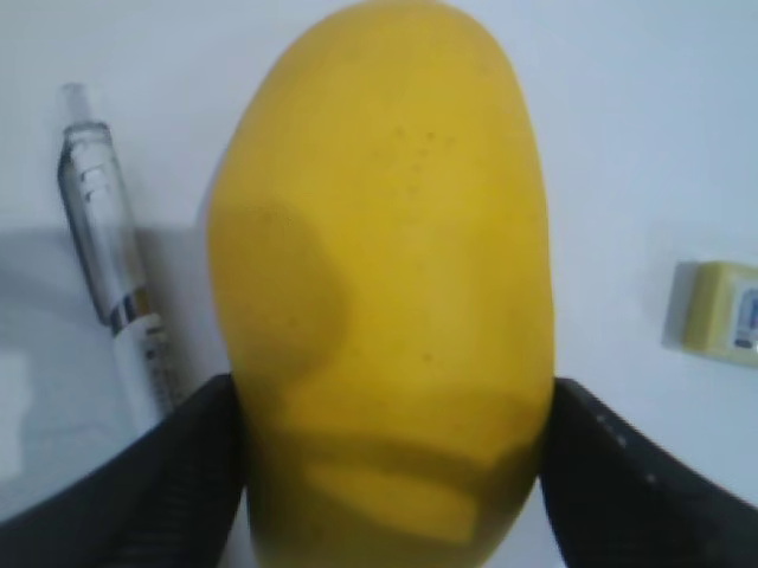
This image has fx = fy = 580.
- Are the gripper and the pen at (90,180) aligned to within 3 centimetres?
- nope
- What's the approach-axis offset to the pen from the fingertips?
- 3.0 centimetres in the pointing direction.
